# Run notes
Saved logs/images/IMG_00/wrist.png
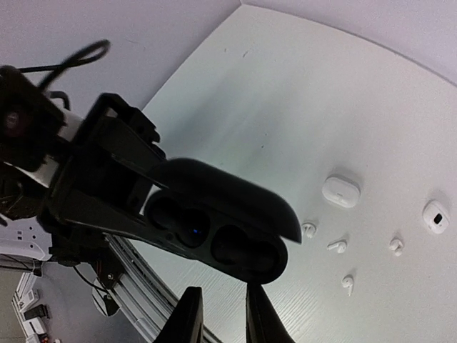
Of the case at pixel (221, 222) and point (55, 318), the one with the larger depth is point (55, 318).
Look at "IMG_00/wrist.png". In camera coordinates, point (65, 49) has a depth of 39 centimetres.
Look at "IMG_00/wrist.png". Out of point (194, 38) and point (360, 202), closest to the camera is point (360, 202).
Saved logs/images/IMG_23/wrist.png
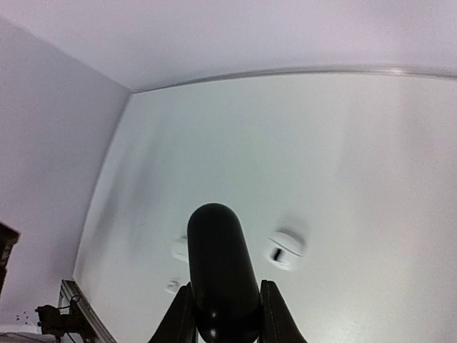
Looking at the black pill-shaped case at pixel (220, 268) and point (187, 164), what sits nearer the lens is the black pill-shaped case at pixel (220, 268).
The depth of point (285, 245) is 31 centimetres.
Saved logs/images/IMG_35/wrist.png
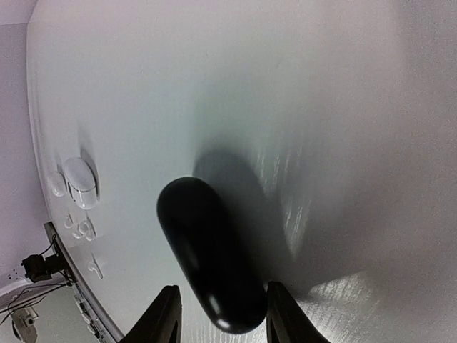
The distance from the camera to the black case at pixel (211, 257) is 8 centimetres.
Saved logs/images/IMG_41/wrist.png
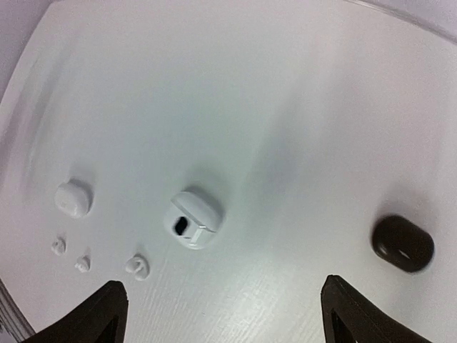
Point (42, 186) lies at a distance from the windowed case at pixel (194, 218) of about 30 centimetres.
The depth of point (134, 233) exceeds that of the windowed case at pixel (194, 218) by 4 centimetres.
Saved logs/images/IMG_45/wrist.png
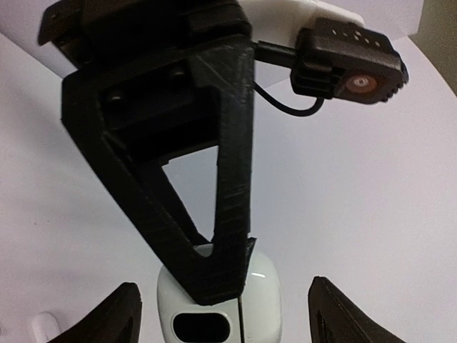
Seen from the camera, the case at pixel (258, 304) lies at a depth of 7 centimetres.
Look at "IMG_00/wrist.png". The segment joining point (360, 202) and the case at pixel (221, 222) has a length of 37 centimetres.
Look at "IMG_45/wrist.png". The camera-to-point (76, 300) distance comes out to 31 centimetres.
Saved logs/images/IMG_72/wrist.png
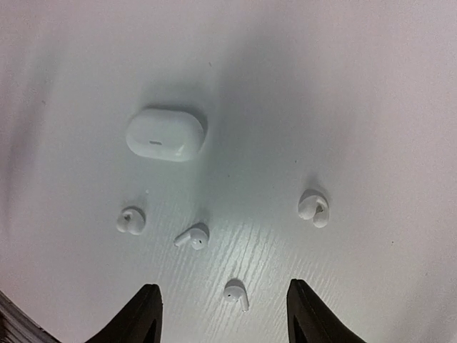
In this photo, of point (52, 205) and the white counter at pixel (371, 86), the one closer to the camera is the white counter at pixel (371, 86).
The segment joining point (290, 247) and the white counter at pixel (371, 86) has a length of 16 centimetres.
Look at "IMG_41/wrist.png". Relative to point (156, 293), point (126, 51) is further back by 7 centimetres.
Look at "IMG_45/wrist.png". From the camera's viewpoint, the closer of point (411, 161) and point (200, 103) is point (200, 103).
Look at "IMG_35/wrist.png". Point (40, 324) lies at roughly 103 centimetres from the camera.
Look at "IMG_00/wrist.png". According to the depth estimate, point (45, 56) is 37 centimetres from the camera.
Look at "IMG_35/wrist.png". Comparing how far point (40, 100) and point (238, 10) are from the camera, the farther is point (40, 100).
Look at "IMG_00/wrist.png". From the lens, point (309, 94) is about 47 centimetres away.
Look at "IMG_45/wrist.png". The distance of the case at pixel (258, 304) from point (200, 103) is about 7 centimetres.
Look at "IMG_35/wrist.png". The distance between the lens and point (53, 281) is 85 centimetres.
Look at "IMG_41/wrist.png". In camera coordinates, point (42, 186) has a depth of 33 centimetres.
